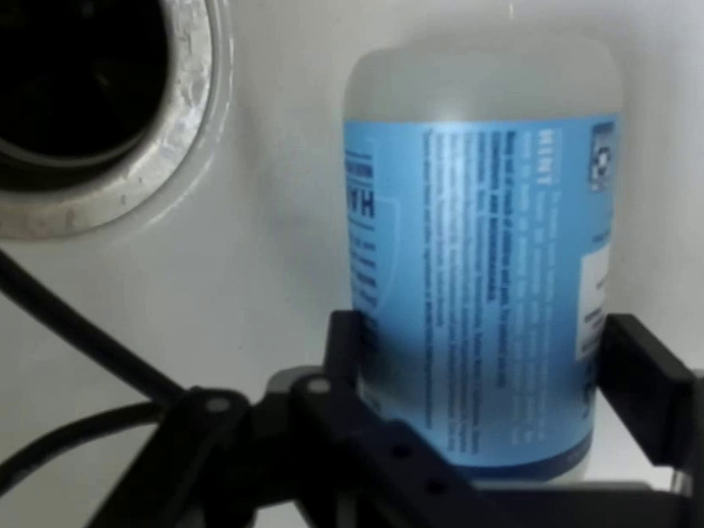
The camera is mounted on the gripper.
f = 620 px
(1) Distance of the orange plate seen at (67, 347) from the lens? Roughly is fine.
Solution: This photo doesn't show any orange plate.
